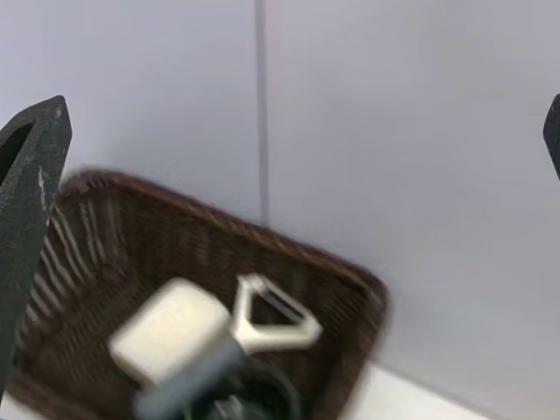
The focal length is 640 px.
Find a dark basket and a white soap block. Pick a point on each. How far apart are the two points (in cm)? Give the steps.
Dark basket: pixel (138, 236), depth ≈ 56.6 cm
White soap block: pixel (181, 318), depth ≈ 52.2 cm
Gap in the image plane ≈ 7.4 cm
Depth gap = 56.6 - 52.2 = 4.4 cm
Total distance = sqrt(gap in the image plane^2 + depth gap^2) = sqrt(7.4^2 + 4.4^2) = 8.6 cm
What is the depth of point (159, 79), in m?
0.476
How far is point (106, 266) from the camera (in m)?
0.586
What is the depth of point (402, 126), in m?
0.384
